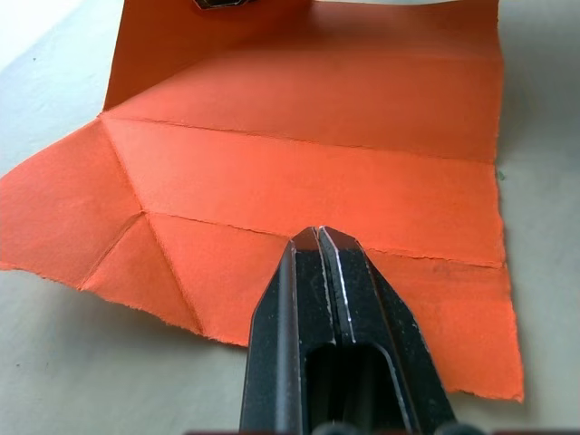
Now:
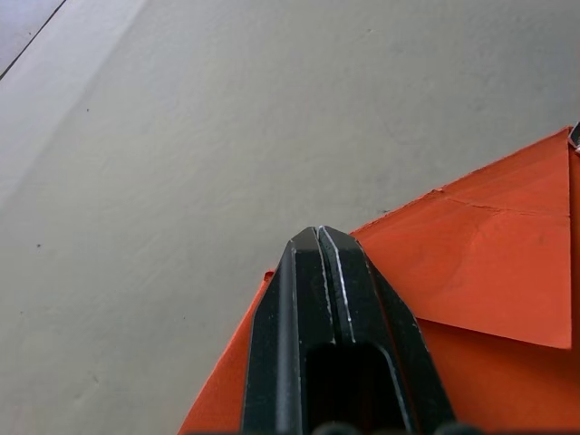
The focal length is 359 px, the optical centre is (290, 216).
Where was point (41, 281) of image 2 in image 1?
out of view
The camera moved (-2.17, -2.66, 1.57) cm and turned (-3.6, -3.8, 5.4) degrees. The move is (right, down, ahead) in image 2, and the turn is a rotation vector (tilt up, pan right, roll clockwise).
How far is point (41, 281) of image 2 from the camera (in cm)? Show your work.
In image 1: out of view, so can't triangulate
Depth by eye ≈ 11.7 cm
